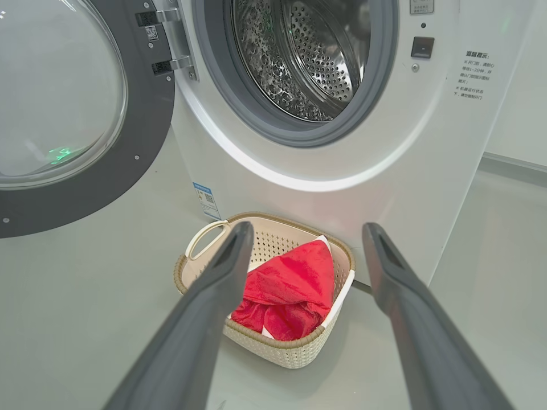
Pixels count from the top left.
closest to lens, the basket at x=281, y=234 or the white washing machine at x=250, y=72	The white washing machine
breadth of the printed label at x=478, y=66	29 millimeters
